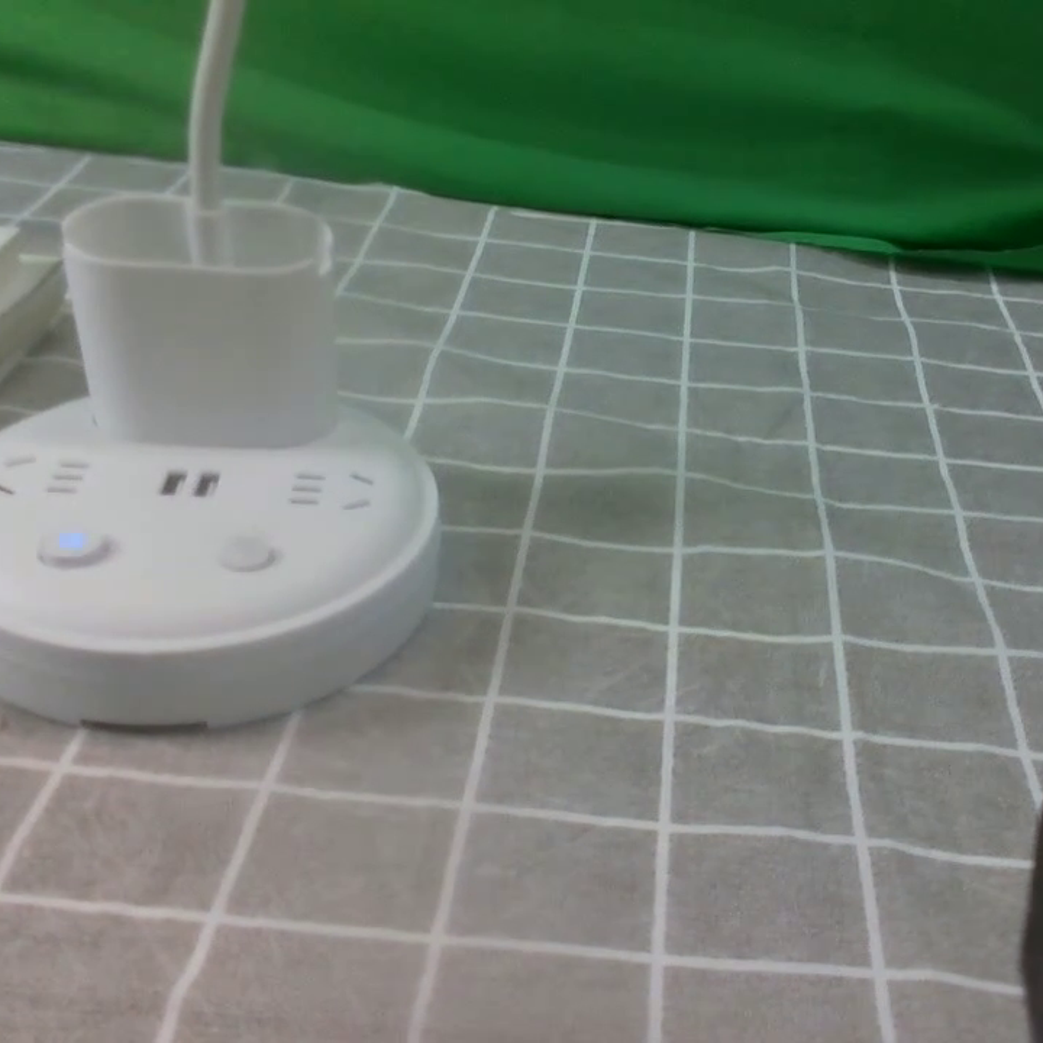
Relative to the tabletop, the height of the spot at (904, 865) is 0.0 centimeters.
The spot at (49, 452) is 3.2 centimeters above the tabletop.
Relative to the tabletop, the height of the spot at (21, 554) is 3.2 centimeters.
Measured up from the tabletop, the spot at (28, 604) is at 3.0 centimeters.
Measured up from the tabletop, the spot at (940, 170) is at 4.1 centimeters.
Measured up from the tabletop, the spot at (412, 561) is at 2.6 centimeters.
